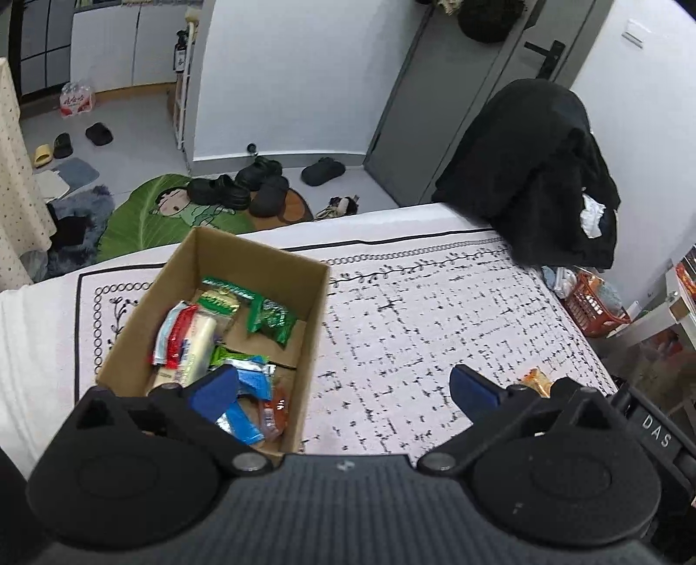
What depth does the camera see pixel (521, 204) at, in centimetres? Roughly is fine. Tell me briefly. Pixel (521, 204) is at a depth of 54 cm.
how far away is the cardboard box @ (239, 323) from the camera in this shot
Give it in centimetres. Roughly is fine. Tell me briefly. The camera is separated from the cardboard box @ (239, 323) by 34 cm.
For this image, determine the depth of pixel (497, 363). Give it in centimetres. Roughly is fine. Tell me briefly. Relative to the camera, pixel (497, 363) sits at a depth of 41 cm.
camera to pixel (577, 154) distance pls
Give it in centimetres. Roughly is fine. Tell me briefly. The camera sees pixel (577, 154) at a depth of 49 cm.
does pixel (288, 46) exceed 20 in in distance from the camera Yep.
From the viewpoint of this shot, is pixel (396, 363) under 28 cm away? Nope.
